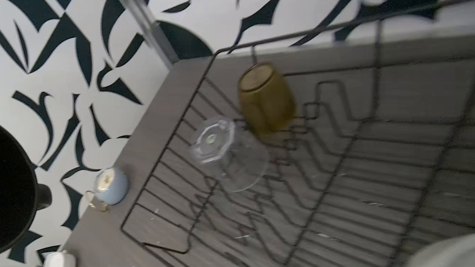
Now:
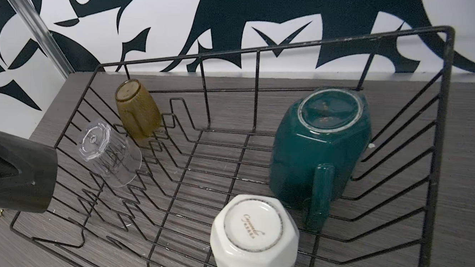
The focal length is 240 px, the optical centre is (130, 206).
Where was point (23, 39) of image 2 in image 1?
[131, 35]
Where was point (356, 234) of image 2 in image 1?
out of view
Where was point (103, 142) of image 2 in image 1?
[226, 143]
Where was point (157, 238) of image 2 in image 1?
[288, 259]
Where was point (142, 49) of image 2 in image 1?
[268, 22]
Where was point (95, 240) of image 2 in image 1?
[202, 247]
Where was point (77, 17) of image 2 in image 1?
[189, 0]
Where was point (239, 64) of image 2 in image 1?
[433, 19]
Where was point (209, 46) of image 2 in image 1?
[379, 0]
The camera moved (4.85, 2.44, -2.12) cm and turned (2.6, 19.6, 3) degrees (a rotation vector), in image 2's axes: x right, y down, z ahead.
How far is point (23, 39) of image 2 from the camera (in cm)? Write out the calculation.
Same point in image 1: (131, 35)
Lens distortion: small, but non-square pixels can throw off triangulation
Depth by eye ≈ 67.1 cm
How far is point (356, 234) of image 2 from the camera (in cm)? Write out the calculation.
Same point in image 1: out of view, so can't triangulate
Depth by eye ≈ 28.4 cm
